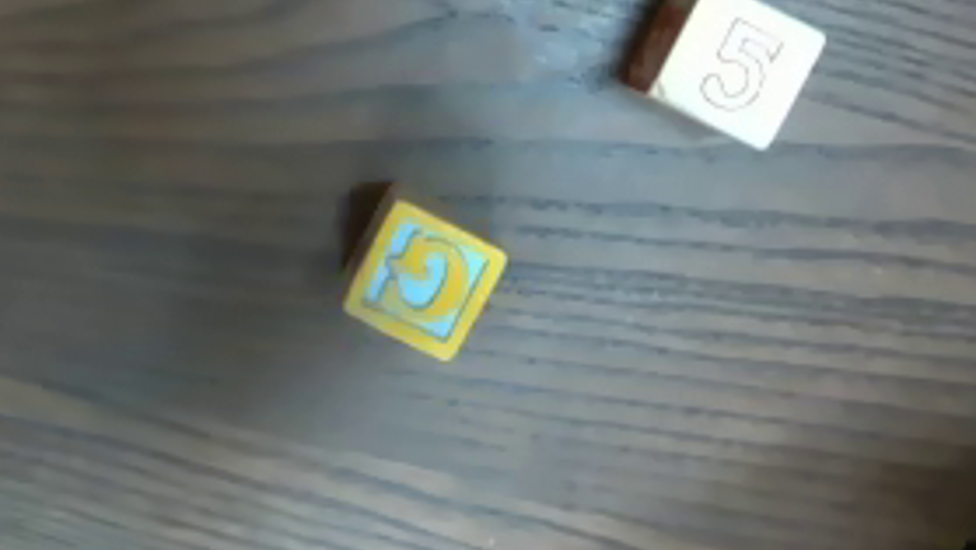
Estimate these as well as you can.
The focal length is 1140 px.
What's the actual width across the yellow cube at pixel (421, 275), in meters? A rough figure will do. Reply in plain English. Close to 0.03 m.
